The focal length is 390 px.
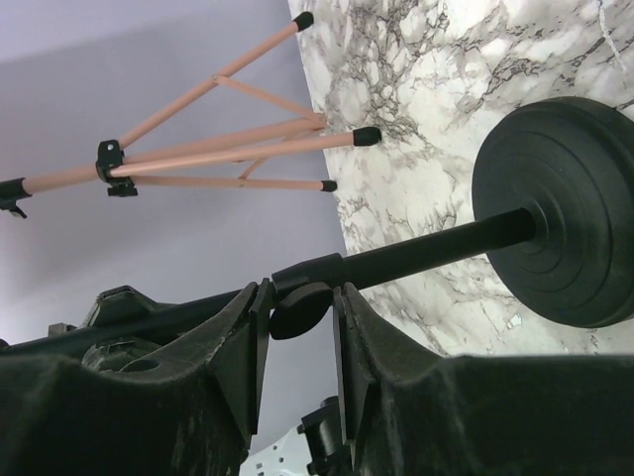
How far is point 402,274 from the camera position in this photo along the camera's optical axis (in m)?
0.17

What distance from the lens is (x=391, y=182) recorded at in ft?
1.33

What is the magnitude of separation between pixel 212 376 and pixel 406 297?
406 millimetres

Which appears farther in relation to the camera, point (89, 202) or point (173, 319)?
point (89, 202)

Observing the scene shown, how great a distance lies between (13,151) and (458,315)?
2.299ft

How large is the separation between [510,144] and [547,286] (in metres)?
0.07

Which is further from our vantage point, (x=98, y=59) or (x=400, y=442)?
(x=98, y=59)

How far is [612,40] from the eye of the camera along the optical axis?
148mm

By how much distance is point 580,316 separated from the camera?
0.18 meters

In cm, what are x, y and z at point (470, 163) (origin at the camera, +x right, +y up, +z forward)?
(10.1, 5.2, 26.0)

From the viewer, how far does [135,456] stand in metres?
0.05

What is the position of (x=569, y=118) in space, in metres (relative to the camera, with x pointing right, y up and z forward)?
(0.104, 0.051, 0.160)

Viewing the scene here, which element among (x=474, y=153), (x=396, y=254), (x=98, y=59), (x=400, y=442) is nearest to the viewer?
(x=400, y=442)

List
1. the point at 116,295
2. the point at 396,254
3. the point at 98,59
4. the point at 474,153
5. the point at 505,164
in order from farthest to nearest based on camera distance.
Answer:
the point at 98,59, the point at 474,153, the point at 505,164, the point at 396,254, the point at 116,295

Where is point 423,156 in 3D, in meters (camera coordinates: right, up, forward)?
(0.086, 0.070, 0.322)

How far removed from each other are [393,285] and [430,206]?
17.7cm

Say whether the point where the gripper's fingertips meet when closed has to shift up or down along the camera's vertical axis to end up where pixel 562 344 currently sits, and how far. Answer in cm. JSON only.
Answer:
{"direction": "down", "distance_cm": 4.0}

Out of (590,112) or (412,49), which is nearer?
(590,112)

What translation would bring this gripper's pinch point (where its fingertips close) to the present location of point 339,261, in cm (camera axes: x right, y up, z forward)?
(1.4, 1.1, 1.9)

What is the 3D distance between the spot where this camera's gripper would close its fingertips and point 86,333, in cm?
9.0

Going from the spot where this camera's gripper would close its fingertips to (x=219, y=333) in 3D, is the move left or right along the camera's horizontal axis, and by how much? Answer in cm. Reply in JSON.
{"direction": "left", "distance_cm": 1.8}

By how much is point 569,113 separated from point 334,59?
1.216 feet

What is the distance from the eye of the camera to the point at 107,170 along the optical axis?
45.2 cm

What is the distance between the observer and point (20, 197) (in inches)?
17.33

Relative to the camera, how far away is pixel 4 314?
0.64m

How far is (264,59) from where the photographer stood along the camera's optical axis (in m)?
0.68
